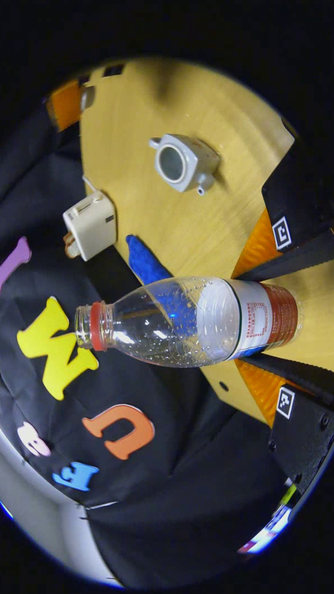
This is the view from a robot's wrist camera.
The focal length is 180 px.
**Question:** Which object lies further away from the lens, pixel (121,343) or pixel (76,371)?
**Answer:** pixel (76,371)

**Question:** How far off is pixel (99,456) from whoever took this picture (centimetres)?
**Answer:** 48.9

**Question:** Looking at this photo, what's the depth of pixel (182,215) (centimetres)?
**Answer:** 26.3

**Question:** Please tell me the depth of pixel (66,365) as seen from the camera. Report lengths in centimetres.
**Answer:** 49.4

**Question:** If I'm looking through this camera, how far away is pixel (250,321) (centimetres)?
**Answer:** 8.6

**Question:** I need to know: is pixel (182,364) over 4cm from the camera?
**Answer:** yes

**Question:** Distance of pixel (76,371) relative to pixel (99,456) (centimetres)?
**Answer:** 45.4

